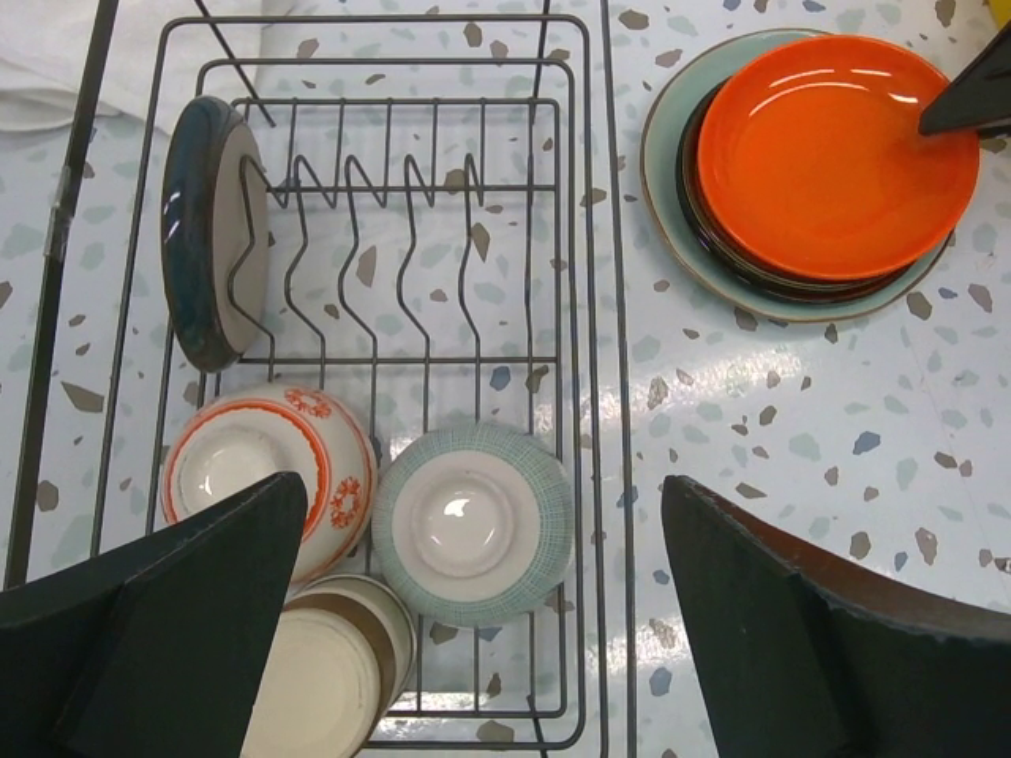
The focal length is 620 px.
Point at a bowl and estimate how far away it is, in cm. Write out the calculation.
Position in the image: (264, 430)
Edges: (185, 428), (366, 515)
Size in the image = √((366 − 185)² + (515 − 428)²) = 201 px
Real size ≈ 10.0 cm
Distance from the camera = focal length × real size ÷ size in the image = 620 × 10.0 ÷ 201 = 30.8 cm
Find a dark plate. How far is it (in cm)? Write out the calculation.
Position in the image: (212, 225)
Edges: (214, 98), (214, 371)
Size in the image = 371 − 98 = 273 px
Real size ≈ 13.0 cm
Distance from the camera = focal length × real size ÷ size in the image = 620 × 13.0 ÷ 273 = 29.5 cm
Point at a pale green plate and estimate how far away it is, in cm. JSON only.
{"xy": [721, 62], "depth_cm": 39.3}
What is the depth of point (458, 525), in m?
0.280
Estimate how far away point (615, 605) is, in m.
0.352
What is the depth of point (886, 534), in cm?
35.7
